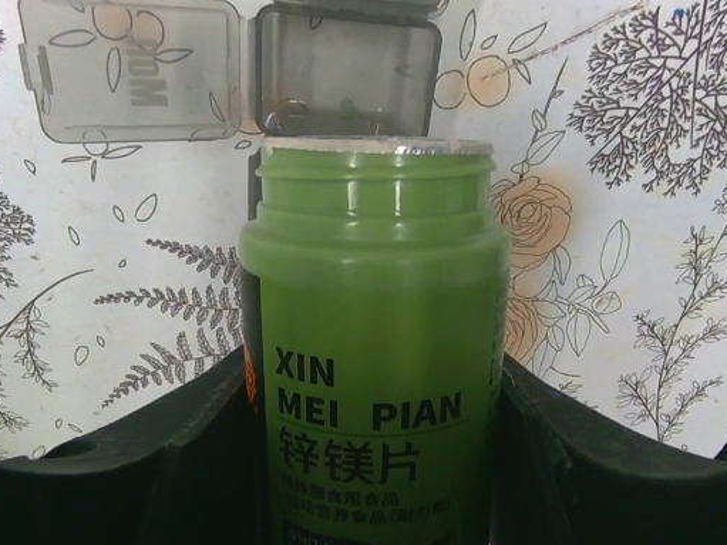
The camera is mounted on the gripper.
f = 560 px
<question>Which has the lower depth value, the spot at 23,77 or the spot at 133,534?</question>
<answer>The spot at 133,534</answer>
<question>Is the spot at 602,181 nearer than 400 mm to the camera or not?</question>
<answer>Yes</answer>
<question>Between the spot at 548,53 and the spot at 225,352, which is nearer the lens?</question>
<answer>The spot at 548,53</answer>
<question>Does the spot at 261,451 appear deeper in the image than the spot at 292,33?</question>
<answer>No</answer>
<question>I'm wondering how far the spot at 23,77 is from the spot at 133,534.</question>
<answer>122 mm</answer>
